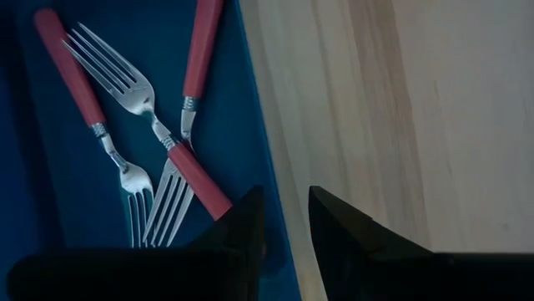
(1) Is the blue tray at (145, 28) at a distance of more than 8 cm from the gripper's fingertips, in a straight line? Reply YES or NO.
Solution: YES
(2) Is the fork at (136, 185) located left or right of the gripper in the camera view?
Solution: Left
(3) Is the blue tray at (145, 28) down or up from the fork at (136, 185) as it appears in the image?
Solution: Up
